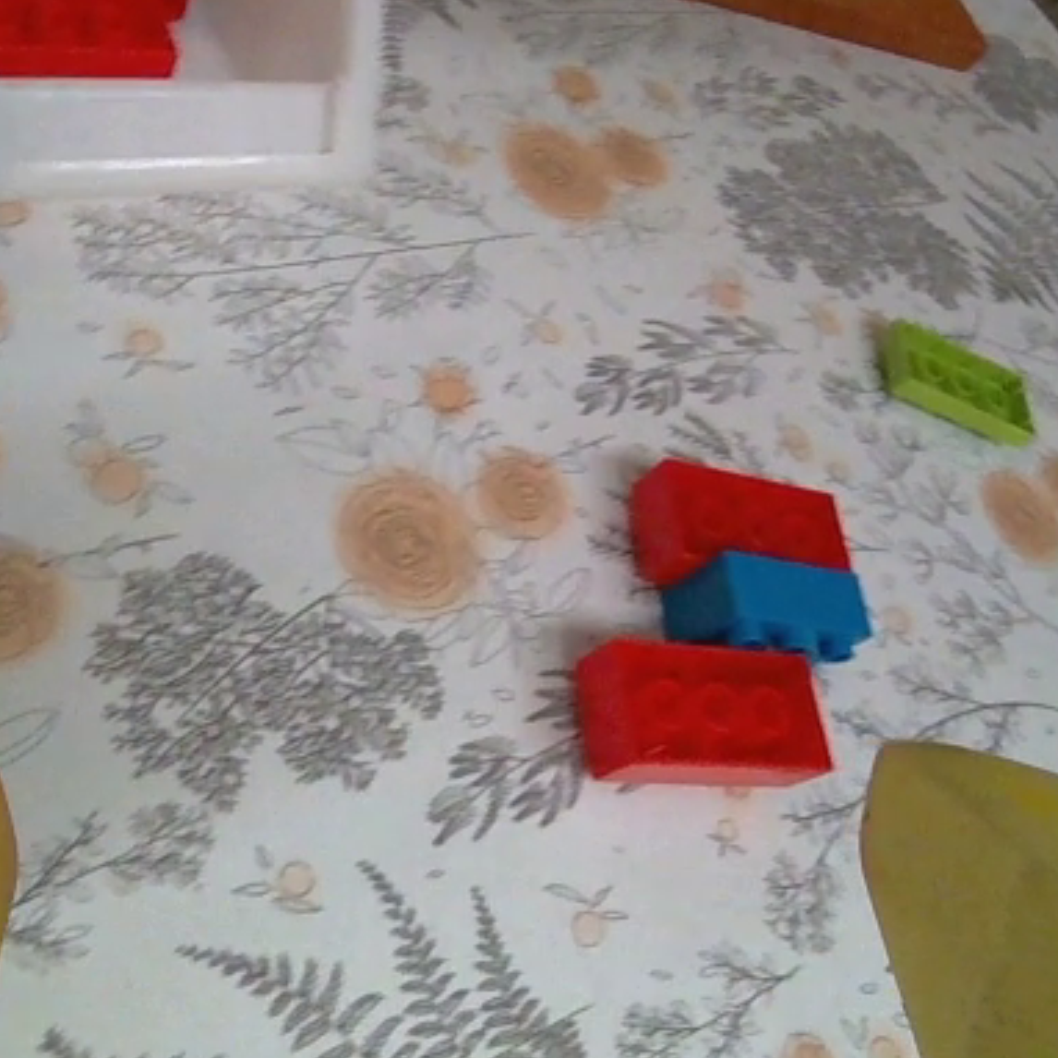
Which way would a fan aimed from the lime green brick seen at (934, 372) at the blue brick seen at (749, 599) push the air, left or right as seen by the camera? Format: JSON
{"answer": "left"}

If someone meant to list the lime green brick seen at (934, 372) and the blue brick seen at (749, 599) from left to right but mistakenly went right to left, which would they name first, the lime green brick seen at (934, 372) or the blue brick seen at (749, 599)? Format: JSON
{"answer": "the lime green brick"}

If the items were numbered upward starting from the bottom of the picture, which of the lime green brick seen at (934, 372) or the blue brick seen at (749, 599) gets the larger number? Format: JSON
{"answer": "the lime green brick"}

